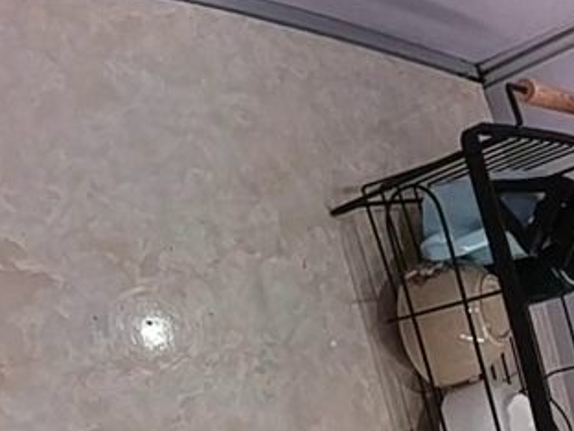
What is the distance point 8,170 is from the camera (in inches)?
14.25

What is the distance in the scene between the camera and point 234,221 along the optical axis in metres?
0.470

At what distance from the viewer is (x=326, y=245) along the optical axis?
0.531 metres

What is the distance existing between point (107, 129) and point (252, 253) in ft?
0.451

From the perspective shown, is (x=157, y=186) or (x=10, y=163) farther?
(x=157, y=186)

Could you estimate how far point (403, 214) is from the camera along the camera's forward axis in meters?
0.606

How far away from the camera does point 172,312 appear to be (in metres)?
0.409

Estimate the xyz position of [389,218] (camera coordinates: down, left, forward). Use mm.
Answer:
(2, -94, 594)

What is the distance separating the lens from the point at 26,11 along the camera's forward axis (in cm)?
40.2

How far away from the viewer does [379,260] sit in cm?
57.2

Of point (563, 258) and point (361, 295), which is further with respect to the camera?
point (361, 295)

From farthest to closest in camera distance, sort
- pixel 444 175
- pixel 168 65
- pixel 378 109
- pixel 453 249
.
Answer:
pixel 378 109, pixel 444 175, pixel 453 249, pixel 168 65

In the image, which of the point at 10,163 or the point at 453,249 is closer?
the point at 10,163

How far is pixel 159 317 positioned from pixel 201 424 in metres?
0.073

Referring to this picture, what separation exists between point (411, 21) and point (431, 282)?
0.343m

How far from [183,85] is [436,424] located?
35.8cm

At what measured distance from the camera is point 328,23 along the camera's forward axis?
0.647 metres

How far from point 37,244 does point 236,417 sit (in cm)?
17.1

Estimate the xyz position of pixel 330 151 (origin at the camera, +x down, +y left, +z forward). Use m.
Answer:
(-0.056, -0.038, 0.573)

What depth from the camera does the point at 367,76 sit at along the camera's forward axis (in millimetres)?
656

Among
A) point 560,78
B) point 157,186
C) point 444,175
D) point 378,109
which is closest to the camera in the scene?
point 157,186

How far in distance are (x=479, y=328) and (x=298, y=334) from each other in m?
0.145

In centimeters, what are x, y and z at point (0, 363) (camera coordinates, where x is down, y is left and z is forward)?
(7.8, 15.5, 32.2)
